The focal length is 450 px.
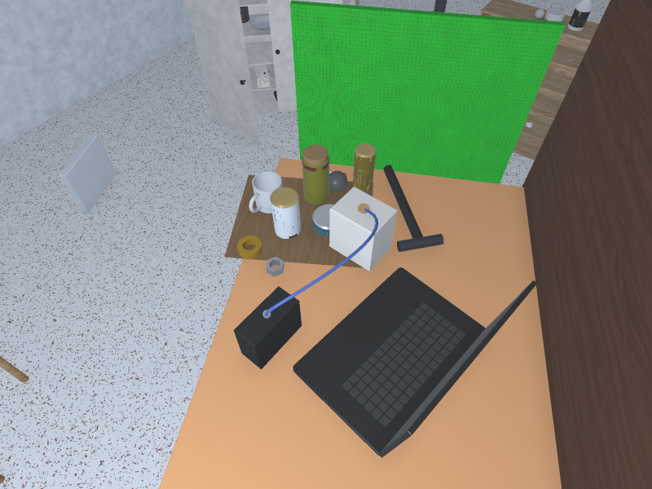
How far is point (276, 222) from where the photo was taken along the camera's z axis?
3.525 ft

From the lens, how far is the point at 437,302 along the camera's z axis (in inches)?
38.96

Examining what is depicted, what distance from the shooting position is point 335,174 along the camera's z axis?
3.860 feet

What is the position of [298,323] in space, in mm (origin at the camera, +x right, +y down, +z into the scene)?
(-58, 167, 945)

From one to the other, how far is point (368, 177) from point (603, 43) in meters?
0.559

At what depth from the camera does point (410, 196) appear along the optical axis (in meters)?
1.208

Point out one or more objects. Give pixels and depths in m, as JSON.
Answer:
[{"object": "jar", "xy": [315, 174], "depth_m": 1.095}, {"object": "can", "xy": [363, 167], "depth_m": 1.132}, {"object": "hammer", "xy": [409, 218], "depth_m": 1.125}, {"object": "nut", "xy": [273, 262], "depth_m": 1.061}]

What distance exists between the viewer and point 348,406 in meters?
0.851

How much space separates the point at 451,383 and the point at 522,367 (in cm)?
32.8

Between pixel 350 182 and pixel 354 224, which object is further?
pixel 350 182

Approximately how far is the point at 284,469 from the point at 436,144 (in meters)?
1.102

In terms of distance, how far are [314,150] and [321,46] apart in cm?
40.3

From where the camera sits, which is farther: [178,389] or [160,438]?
[178,389]

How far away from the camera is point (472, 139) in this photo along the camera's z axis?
4.765ft

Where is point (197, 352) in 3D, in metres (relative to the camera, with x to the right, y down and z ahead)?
(-0.552, 0.465, 1.930)

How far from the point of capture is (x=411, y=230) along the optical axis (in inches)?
43.59

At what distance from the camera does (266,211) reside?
3.820 ft

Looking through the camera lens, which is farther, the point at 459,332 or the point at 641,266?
the point at 459,332
